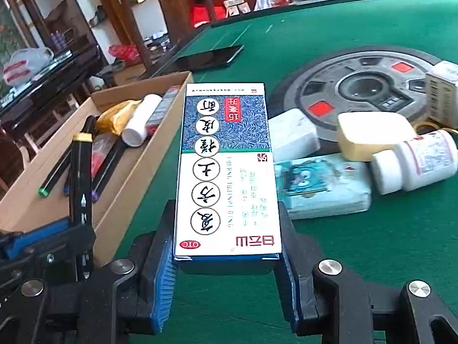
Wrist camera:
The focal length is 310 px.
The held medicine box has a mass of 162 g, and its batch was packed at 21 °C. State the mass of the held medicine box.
162 g
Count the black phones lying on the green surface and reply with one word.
One
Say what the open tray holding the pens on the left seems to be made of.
Brown cardboard
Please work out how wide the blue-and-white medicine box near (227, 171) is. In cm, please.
I'd estimate 3.3 centimeters.
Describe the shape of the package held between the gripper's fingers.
It is a rectangular box.
